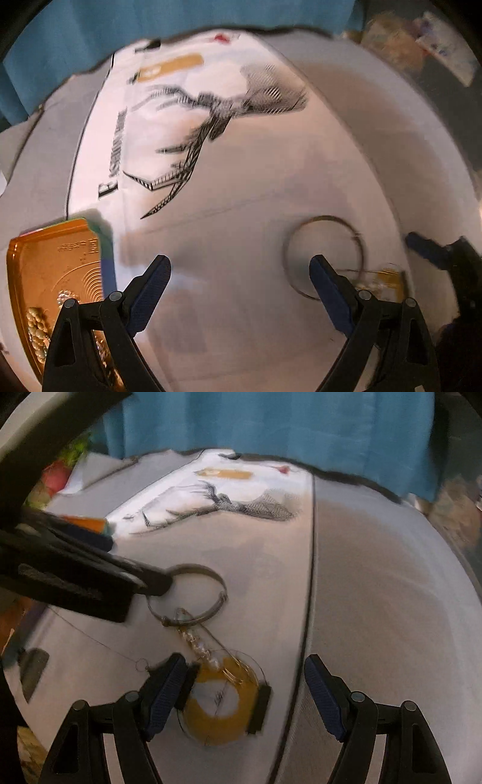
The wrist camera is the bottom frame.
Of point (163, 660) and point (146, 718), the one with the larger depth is point (163, 660).
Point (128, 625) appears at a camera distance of fourteen centimetres.
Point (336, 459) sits thirty-four centimetres from the camera.
